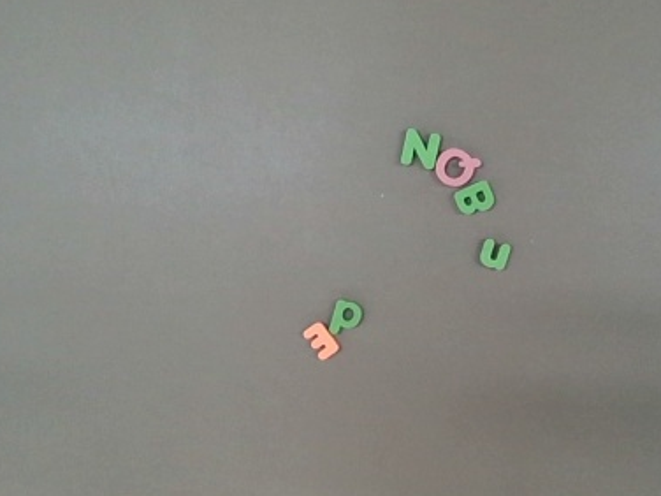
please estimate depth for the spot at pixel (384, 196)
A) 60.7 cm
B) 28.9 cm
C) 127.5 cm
A)
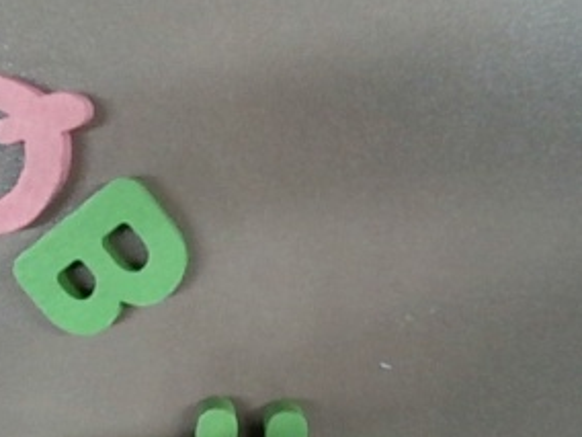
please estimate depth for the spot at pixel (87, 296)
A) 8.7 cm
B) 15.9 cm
B)
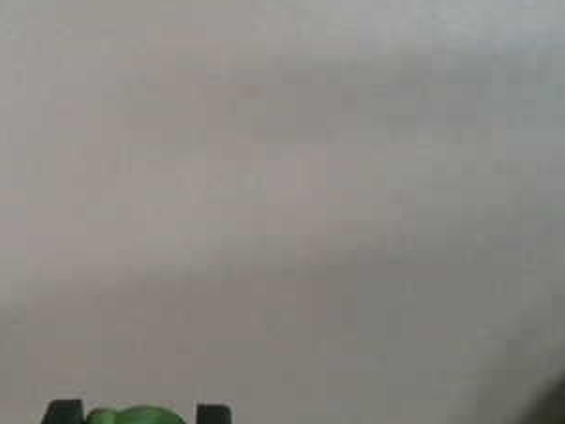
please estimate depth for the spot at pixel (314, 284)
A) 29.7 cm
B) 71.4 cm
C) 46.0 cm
A)
